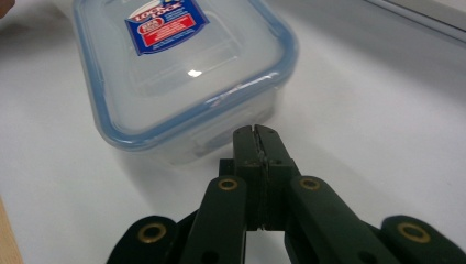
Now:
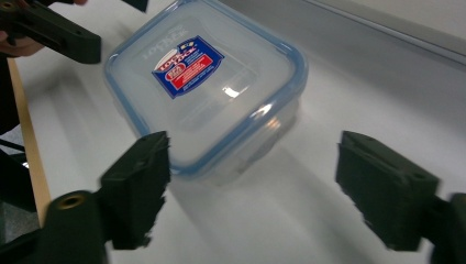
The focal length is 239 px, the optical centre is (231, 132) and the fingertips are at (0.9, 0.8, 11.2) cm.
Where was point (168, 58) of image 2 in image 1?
[147, 9]
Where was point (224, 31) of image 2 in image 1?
out of view
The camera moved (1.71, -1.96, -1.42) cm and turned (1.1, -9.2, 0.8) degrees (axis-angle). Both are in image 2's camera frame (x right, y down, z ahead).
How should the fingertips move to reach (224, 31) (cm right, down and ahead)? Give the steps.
Match in image 1: out of view, so can't triangulate
Estimated depth ≈ 13.9 cm
Right of the camera = (x − centre x) × depth / focal length = (224 − 231) × 13.9 / 239 = -0.4 cm
Down from the camera = (y − centre y) × depth / focal length = (31 − 132) × 13.9 / 239 = -5.9 cm
From the fingertips = (right, down, depth) − fingertips = (-0.4, -5.9, 13.9) − (0.9, 0.8, 11.2) = (-1.3, -6.7, 2.7) cm
Would closing now pinch that exact spot? no
